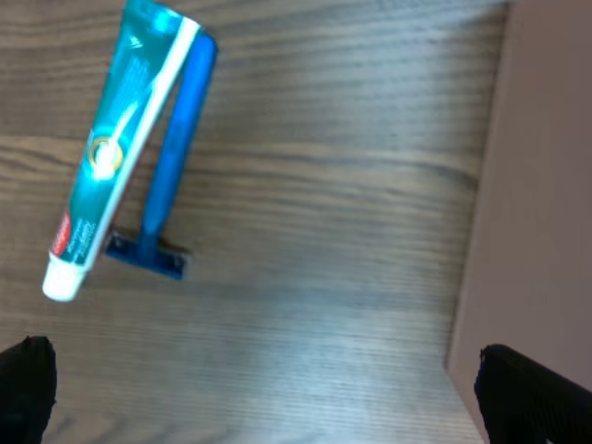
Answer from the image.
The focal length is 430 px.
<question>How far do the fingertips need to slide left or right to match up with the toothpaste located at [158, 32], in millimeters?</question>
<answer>Roughly 48 millimeters left for the toothpaste located at [158, 32].</answer>
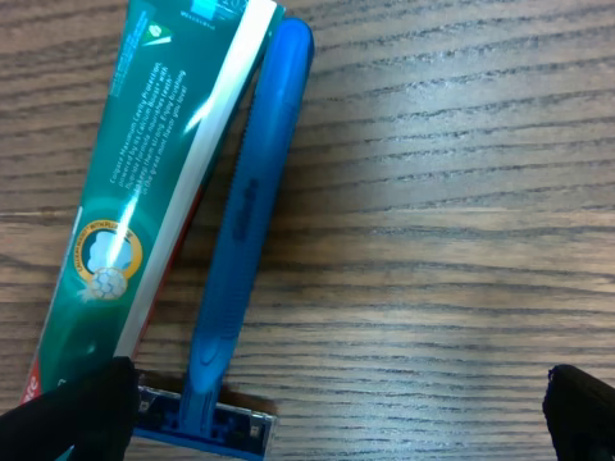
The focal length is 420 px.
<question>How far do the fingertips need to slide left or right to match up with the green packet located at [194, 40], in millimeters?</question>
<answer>Roughly 33 millimeters left for the green packet located at [194, 40].</answer>
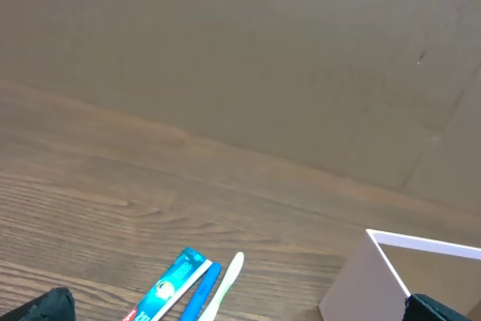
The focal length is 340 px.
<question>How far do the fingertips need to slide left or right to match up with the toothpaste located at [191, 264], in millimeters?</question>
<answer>Roughly 47 millimeters left for the toothpaste located at [191, 264].</answer>
